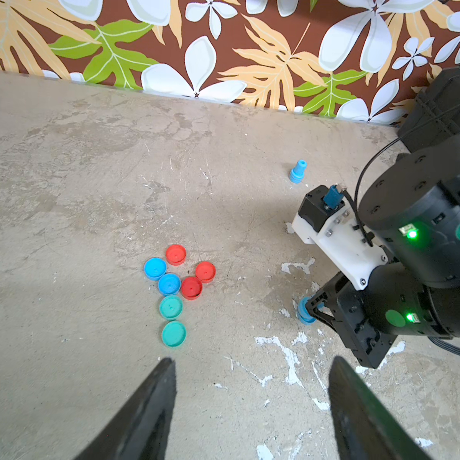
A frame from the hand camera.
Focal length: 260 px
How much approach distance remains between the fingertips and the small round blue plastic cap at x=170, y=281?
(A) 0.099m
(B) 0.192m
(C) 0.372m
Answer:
B
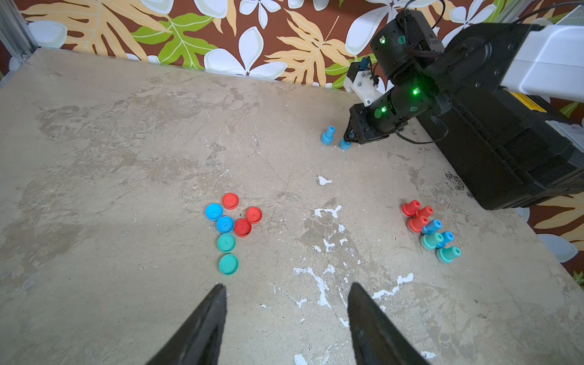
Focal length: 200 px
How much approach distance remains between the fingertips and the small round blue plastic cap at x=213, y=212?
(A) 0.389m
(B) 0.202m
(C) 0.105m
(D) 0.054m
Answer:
B
